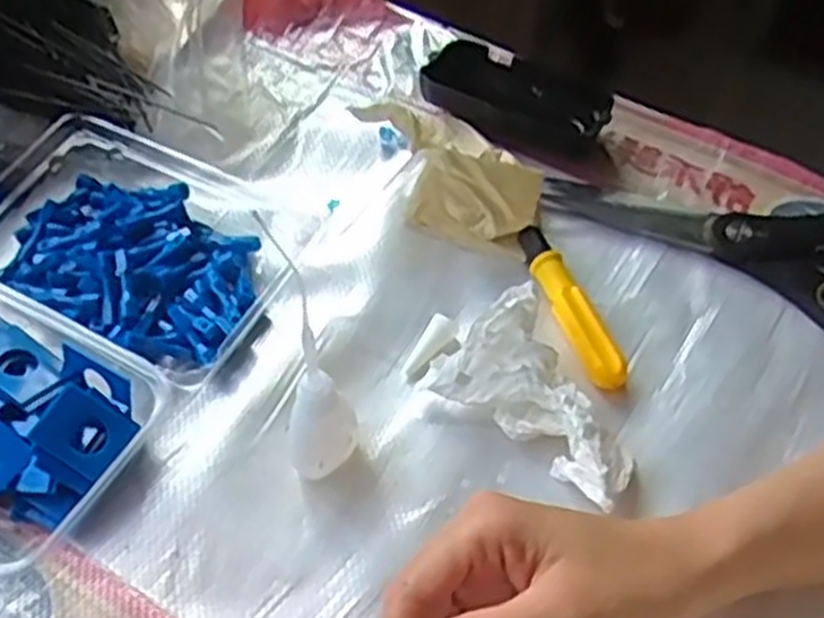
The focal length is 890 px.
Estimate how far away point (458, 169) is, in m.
0.45
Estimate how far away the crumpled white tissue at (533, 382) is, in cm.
40.4
